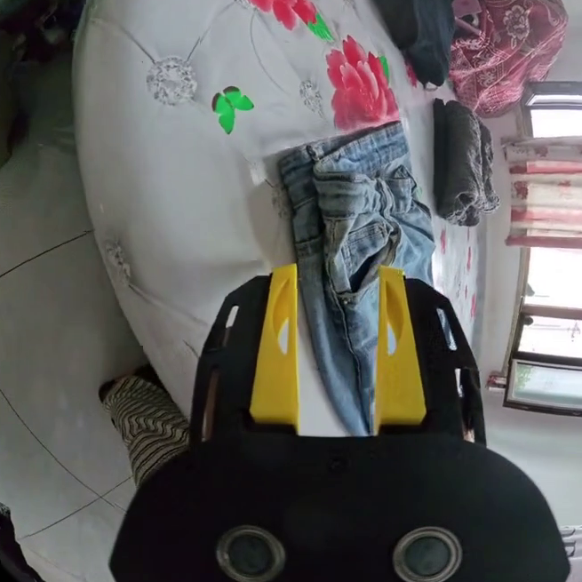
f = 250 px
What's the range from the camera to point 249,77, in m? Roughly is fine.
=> I'd say 0.15m.
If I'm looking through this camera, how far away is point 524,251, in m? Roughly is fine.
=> 1.40m or so.
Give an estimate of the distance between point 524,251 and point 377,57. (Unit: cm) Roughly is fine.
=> It comes to 207cm.
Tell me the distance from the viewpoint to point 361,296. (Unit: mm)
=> Looks like 221mm.
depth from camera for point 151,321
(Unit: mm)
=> Maybe 150mm.
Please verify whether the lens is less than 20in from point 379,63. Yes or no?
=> Yes.
